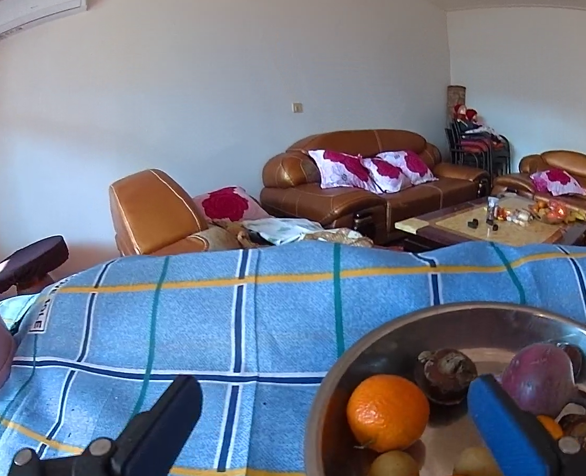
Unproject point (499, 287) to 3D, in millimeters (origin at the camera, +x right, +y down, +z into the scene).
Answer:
(169, 36, 223)

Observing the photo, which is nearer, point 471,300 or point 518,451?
point 518,451

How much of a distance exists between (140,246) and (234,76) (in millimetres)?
1856

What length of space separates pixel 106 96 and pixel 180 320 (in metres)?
2.309

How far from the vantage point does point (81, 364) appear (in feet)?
0.757

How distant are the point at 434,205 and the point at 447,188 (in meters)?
0.295

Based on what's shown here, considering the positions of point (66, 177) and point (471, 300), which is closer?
point (471, 300)

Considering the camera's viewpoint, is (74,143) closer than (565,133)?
Yes

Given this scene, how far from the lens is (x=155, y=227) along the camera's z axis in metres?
1.088

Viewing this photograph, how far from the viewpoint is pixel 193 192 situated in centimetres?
237.9

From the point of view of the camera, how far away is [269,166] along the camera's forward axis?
258.7 cm

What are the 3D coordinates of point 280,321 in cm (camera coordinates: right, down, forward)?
(-1.0, 6.3, 23.9)

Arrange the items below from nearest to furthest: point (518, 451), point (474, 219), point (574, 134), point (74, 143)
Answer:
point (518, 451) < point (474, 219) < point (74, 143) < point (574, 134)

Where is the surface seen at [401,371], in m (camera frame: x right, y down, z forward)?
(0.074, 0.091, 0.197)

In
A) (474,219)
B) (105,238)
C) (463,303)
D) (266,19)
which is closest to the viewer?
(463,303)

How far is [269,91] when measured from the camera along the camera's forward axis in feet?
8.286

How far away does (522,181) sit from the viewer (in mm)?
2598

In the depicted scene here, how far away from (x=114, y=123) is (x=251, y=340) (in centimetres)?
230.2

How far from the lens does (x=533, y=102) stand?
286.1 cm

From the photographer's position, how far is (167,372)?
226 mm

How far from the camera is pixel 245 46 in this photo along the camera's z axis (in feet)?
7.561

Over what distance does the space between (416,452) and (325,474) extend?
6.6 cm

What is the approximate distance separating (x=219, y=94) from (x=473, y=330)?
2.527 meters
